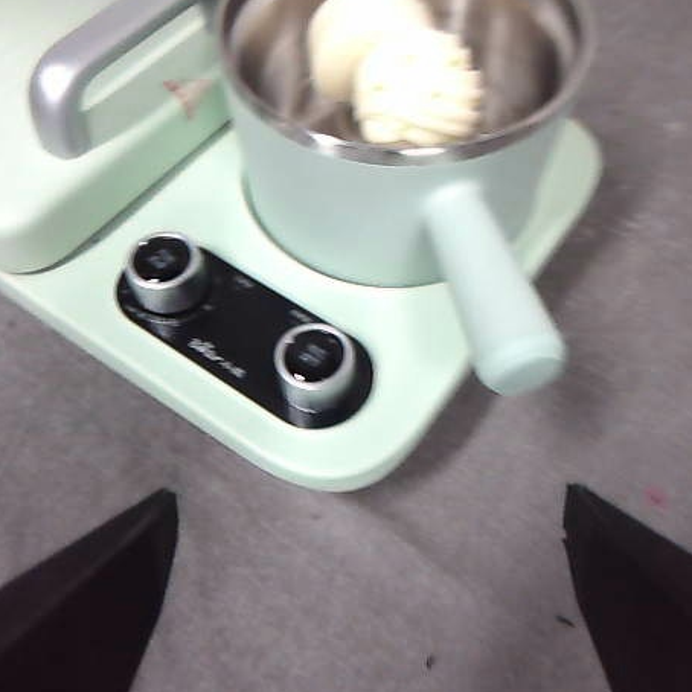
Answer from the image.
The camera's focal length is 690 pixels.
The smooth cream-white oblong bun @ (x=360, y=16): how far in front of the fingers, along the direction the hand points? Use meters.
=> Roughly 0.242 m.
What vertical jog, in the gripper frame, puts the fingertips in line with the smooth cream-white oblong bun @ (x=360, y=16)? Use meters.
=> Up 0.098 m.
